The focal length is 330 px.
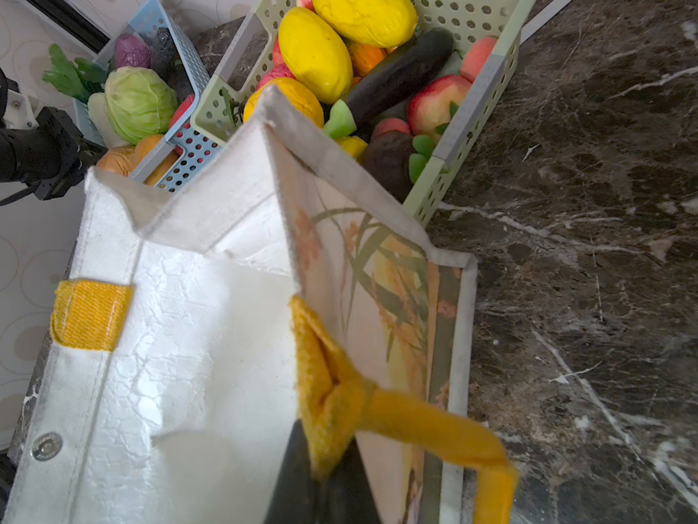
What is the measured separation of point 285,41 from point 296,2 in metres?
0.077

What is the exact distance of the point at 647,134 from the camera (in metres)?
0.267

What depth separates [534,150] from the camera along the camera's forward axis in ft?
0.970

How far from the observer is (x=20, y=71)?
1.694ft

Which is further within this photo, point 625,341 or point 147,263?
point 625,341

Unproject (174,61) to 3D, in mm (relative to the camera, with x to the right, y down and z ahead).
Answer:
(-302, -323, 535)

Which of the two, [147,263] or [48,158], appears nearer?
[147,263]

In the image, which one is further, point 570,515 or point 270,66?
point 270,66

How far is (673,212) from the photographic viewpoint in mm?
251

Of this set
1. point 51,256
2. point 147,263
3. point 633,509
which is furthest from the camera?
point 51,256

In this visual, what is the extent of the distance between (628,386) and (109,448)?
342mm

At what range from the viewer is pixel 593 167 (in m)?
0.276

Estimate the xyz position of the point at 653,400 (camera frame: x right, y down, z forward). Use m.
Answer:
(0.196, 0.083, 0.234)

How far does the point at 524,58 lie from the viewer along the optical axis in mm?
317

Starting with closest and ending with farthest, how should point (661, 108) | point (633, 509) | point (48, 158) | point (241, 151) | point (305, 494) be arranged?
point (305, 494)
point (241, 151)
point (633, 509)
point (661, 108)
point (48, 158)

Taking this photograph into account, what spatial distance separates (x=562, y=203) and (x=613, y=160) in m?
0.046

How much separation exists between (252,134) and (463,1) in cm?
28.0

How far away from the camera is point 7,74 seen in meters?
0.502

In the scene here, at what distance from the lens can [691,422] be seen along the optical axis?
0.739 ft

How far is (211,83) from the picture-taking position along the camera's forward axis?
0.365 meters

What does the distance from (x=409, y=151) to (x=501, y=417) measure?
7.89 inches

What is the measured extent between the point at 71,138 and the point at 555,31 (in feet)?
1.770

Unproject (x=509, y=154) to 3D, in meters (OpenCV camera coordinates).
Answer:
(0.141, -0.090, 0.303)
